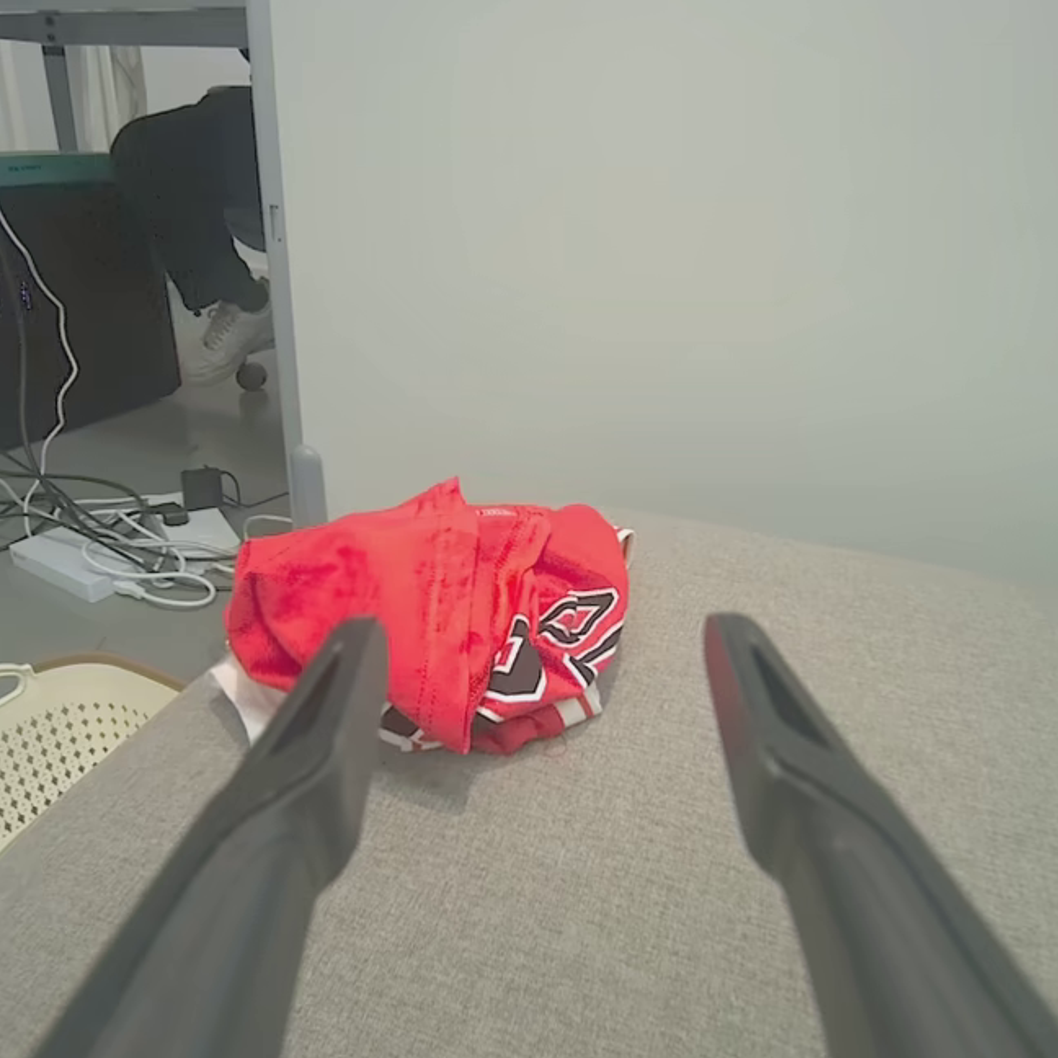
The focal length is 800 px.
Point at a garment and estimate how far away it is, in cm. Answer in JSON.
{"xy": [453, 611], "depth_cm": 30.8}
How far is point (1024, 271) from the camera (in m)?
0.661
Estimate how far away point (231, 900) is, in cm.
6.5
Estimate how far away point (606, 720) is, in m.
0.337
